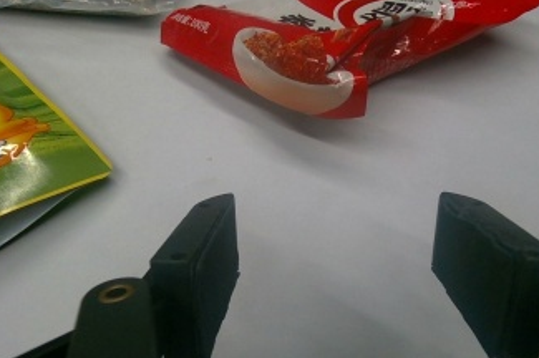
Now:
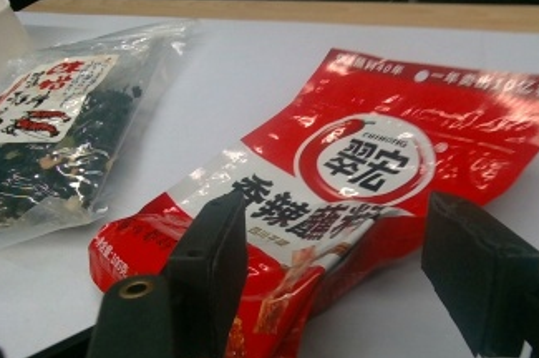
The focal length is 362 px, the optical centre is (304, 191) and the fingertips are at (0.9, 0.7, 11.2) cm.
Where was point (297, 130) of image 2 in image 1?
out of view
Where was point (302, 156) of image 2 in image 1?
[341, 10]
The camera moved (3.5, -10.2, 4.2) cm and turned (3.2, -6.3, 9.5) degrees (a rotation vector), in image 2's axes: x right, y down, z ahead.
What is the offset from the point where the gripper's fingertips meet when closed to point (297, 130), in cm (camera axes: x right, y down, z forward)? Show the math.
Match in image 1: out of view, so can't triangulate
Depth ~ 22.8 cm
Right of the camera = (x - centre x) * depth / focal length = (297 - 304) * 22.8 / 362 = -0.4 cm
Down from the camera = (y - centre y) * depth / focal length = (130 - 191) * 22.8 / 362 = -3.8 cm
Offset = (right, down, depth) - fingertips = (-0.4, -3.8, 22.8) - (0.9, 0.7, 11.2) = (-1.3, -4.5, 11.6) cm
Would closing now pinch that exact spot? no
